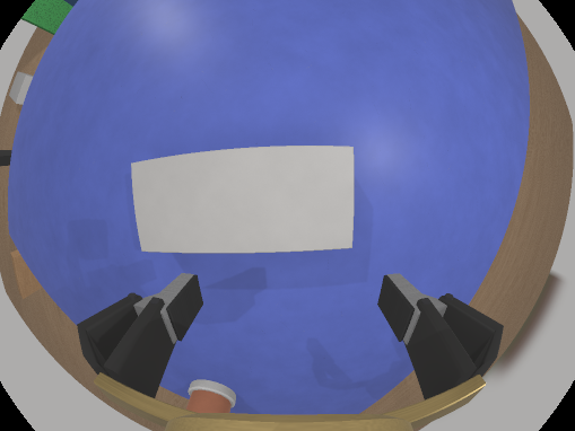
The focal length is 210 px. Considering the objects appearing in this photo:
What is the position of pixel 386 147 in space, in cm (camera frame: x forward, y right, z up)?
(20.1, 11.0, 7.5)

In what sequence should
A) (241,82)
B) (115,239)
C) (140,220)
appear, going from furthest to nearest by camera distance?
(115,239) > (241,82) > (140,220)

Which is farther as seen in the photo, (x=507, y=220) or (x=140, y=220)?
(x=507, y=220)

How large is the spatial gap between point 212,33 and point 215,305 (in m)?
0.336

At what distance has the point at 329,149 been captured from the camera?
0.156 metres

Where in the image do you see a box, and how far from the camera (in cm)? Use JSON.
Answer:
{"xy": [246, 200], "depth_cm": 16.2}

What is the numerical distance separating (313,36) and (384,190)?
0.197 meters

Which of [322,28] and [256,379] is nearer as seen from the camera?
[322,28]

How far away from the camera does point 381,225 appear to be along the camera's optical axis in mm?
217

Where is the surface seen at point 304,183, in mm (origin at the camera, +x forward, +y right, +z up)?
(161, 13, 25)

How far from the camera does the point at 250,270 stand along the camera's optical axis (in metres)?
0.221

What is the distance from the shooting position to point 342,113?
19.3 cm

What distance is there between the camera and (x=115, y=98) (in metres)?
0.174

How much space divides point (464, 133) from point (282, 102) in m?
0.255

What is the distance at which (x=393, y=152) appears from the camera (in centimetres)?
20.2

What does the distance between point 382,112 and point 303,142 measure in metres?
0.099

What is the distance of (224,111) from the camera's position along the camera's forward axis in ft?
0.617

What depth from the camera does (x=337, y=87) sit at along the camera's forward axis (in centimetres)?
18.7
